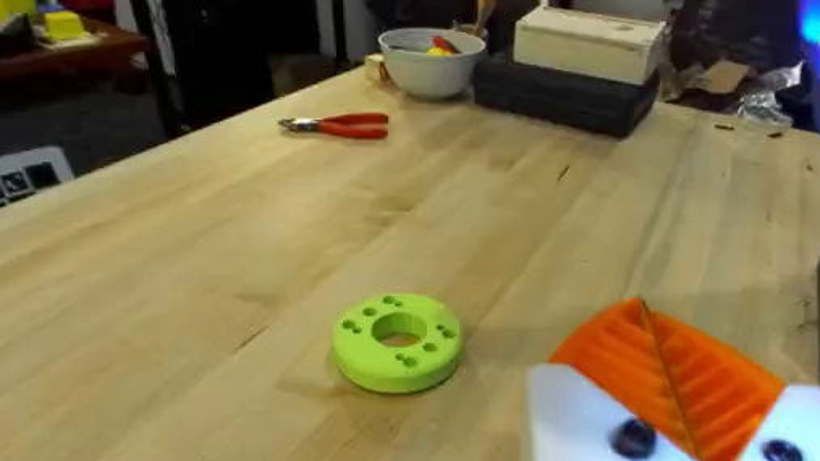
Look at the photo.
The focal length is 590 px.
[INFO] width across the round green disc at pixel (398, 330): 8.5 cm
